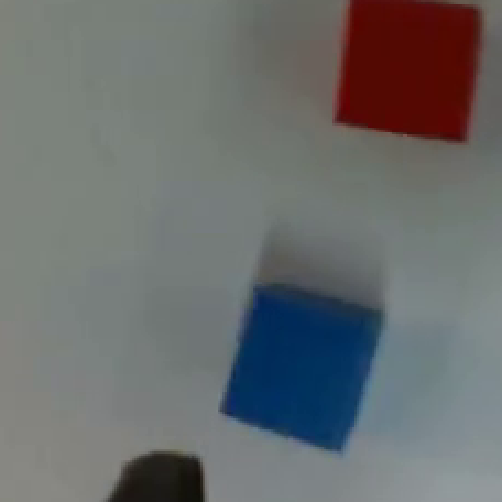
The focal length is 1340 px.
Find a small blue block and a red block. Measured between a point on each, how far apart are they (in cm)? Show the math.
Small blue block: pixel (309, 344), depth ≈ 31.2 cm
Red block: pixel (410, 47), depth ≈ 30.9 cm
Difference in the image plane ≈ 7.3 cm
Depth difference = 31.2 - 30.9 = 0.3 cm
Distance = √(difference in the image plane² + depth difference²) = √(7.3² + 0.3²) = 7.3 cm
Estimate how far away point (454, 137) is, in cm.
30.9
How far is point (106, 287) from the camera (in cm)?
35.2
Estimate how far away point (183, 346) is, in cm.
34.8
